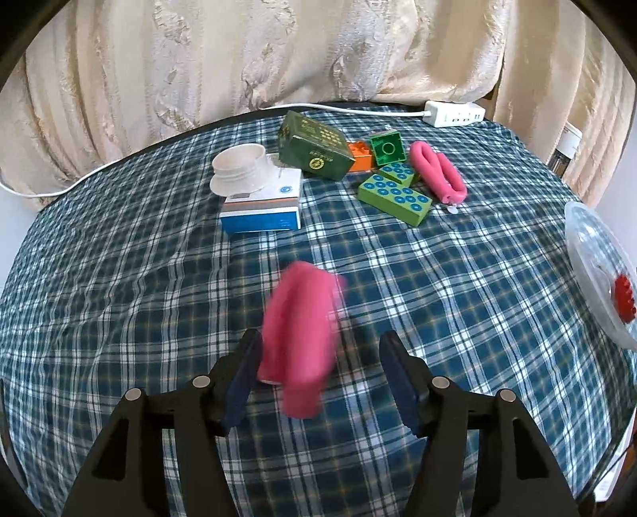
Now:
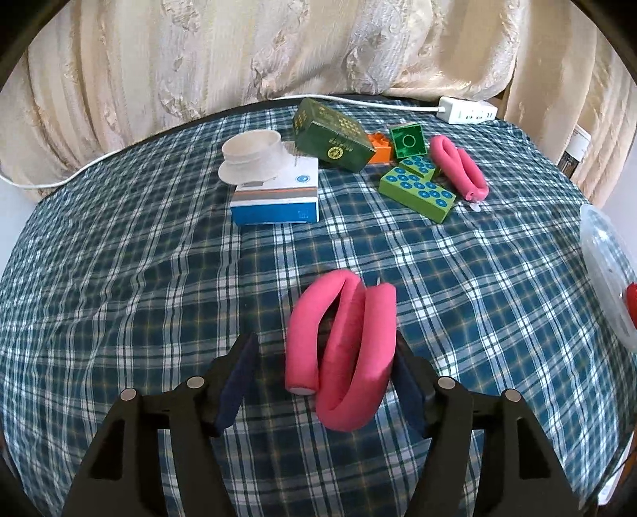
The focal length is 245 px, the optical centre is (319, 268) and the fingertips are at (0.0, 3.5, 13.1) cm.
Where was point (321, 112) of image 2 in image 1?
[303, 125]
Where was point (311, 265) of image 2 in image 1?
[292, 269]
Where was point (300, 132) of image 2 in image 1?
[284, 145]
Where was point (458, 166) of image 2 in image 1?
[436, 171]
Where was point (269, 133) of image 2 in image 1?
[256, 147]
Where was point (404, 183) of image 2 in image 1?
[381, 190]
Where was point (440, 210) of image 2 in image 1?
[414, 215]
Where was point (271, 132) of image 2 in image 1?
[257, 146]
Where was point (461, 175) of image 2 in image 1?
[439, 179]
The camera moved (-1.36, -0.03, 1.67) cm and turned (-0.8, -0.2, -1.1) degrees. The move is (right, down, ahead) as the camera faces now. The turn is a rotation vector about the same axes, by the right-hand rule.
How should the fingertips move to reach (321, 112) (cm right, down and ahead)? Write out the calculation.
Same point in image 1: (303, 125)
Lens distortion: too large to triangulate
Estimated depth ≈ 18.5 cm
Right of the camera ≈ 0.2 cm
Down from the camera ≈ -13.8 cm
Offset = (right, down, depth) - fingertips = (0.2, -13.8, 18.5) - (0.0, 3.5, 13.1) = (0.2, -17.3, 5.4) cm
Between the fingers? no
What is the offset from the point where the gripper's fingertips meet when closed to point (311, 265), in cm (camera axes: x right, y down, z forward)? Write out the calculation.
Same point in image 1: (292, 269)
Lens distortion: small
Without the rotation = (292, 269) rotated by (0.8, 0.2, 1.1) degrees = (293, 265)
Shift in x = 293 - 311 = -18 px
Pixels from centre = 293 - 319 = -26 px
Depth = (focal length * move right - pixels from centre * move ahead) / shift = (245 * (-1.36) - (-26) * 1.67) / (-18) = (-333.2 - (-43.42)) / (-18) = -289.78 / (-18) = 16.1 cm
Right of the camera = (x - centre x) * depth / focal length = (311 - 319) * 16.1 / 245 = -0.5 cm
Down from the camera = (y - centre y) * depth / focal length = (265 - 268) * 16.1 / 245 = -0.2 cm
Offset = (right, down, depth) - fingertips = (-0.5, -0.2, 16.1) - (0.0, 3.5, 13.1) = (-0.5, -3.7, 3.0) cm
Between the fingers? no
